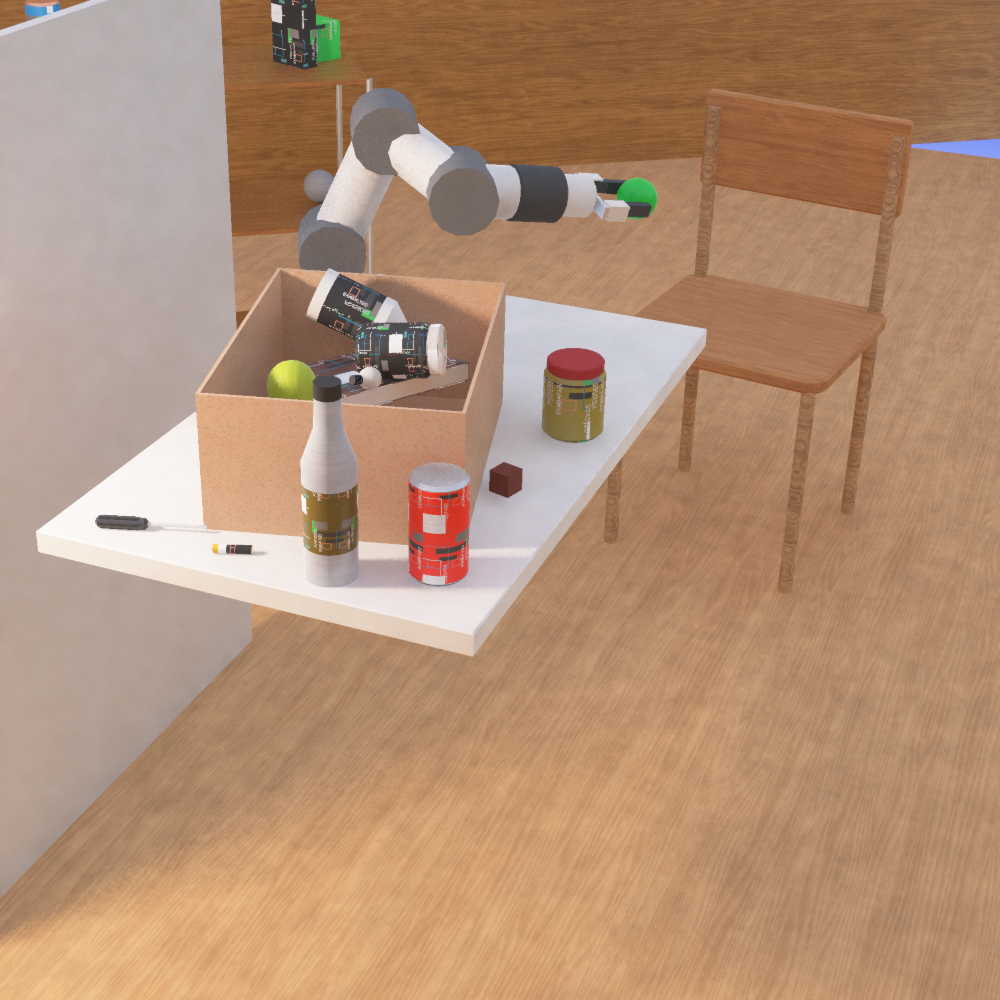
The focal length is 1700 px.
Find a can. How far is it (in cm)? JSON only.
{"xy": [438, 523], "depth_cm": 180.4}
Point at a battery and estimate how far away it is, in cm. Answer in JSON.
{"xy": [232, 549], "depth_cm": 188.9}
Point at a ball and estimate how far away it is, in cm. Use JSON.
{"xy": [638, 193], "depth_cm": 230.1}
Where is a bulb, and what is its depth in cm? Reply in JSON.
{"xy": [367, 378], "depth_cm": 199.0}
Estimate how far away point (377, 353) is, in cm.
200.6
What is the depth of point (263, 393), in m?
2.168
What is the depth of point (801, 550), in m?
3.485
